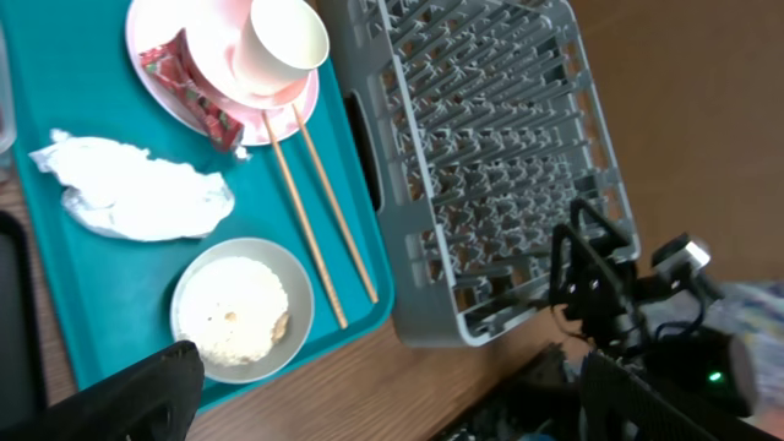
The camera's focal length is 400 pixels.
gripper tip distance to the rice-filled grey bowl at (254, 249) (inches):
12.1
the cup lateral side vs the fingertips:
left
L/R offset from the fingertips to the tray at (80, 93) (inches):
10.4 to the left
EE-frame vertical error the cup (inches):
2.2 up
the tray at (80, 93) up/down offset (gripper frame) (inches):
0.9 up
the tray at (80, 93) depth along approach from the jaw tips (inches):
10.7
gripper advance to level with the cup (inches):
12.3
